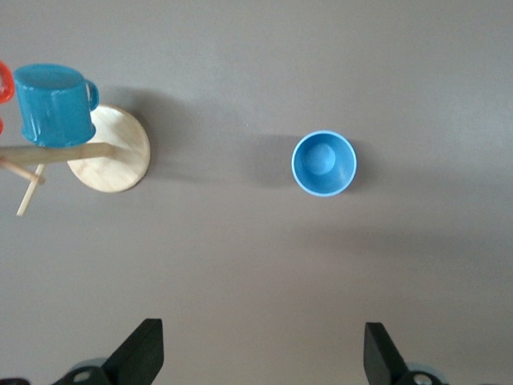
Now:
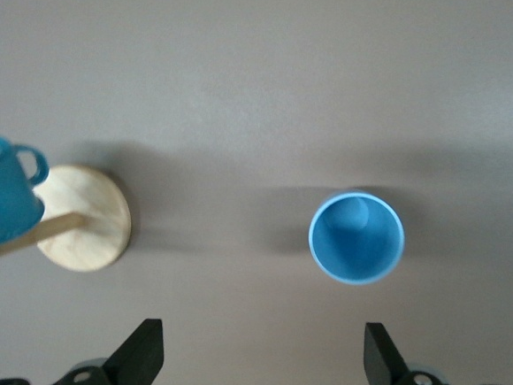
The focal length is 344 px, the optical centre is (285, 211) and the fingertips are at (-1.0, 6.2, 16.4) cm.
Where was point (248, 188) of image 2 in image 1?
[246, 133]
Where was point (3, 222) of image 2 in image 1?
[67, 133]
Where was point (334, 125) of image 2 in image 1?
[315, 90]
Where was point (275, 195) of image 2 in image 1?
[266, 140]
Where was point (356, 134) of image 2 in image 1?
[330, 99]
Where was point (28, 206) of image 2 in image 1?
[87, 125]
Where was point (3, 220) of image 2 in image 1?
[67, 131]
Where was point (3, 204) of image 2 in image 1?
[71, 118]
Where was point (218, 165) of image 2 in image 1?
[223, 114]
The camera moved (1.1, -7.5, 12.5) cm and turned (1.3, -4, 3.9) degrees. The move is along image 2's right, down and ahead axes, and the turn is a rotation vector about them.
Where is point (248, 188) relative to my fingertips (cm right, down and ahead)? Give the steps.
Same point in image 1: (246, 133)
Lens distortion: small
Corrected for the turn = (246, 133) rotated by (-1.3, 4, -3.9) degrees = (265, 144)
Disparity in y = 144 - 188 = -44 px
Pixels from centre = 144 - 211 = -67 px
Depth = (focal length · move down - pixels from centre · move ahead) / disparity = (344 · (-7.5) - (-67) · 12.5) / (-44) = (-2580 - (-837.5)) / (-44) = -1742.5 / (-44) = 39.6 cm
Right of the camera = (x - centre x) · depth / focal length = (248 - 285) · 39.6 / 344 = -4.3 cm
Down from the camera = (y - centre y) · depth / focal length = (188 - 211) · 39.6 / 344 = -2.6 cm
From the fingertips = (right, down, depth) - fingertips = (-4.3, -2.6, 39.6) - (-1.0, 6.2, 16.4) = (-3.3, -8.8, 23.2) cm
Would closing now pinch that exact spot? no
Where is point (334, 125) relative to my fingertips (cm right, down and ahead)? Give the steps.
Same point in image 1: (315, 90)
Lens distortion: small
Corrected for the turn = (315, 90) rotated by (-1.3, 4, -3.9) degrees = (331, 95)
Disparity in y = 95 - 125 = -30 px
Pixels from centre = 95 - 211 = -116 px
Depth = (focal length · move down - pixels from centre · move ahead) / disparity = (344 · (-7.5) - (-116) · 12.5) / (-30) = (-2580 - (-1450)) / (-30) = -1130 / (-30) = 37.7 cm
Right of the camera = (x - centre x) · depth / focal length = (334 - 285) · 37.7 / 344 = 5.4 cm
Down from the camera = (y - centre y) · depth / focal length = (125 - 211) · 37.7 / 344 = -9.4 cm
From the fingertips = (right, down, depth) - fingertips = (5.4, -9.4, 37.7) - (-1.0, 6.2, 16.4) = (6.4, -15.6, 21.3) cm
Would closing now pinch that exact spot? no
